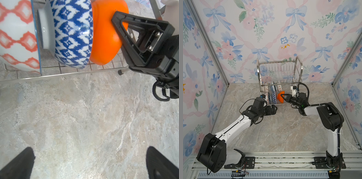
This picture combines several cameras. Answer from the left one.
How much more forward travel do the fingers need to be level with the blue patterned bowl seen at (72, 26)? Approx. 8.7 centimeters.
Sideways and up-down adjustment to point the claw at the blue patterned bowl seen at (72, 26)? I'd say 2.1 centimeters left and 8.4 centimeters up.
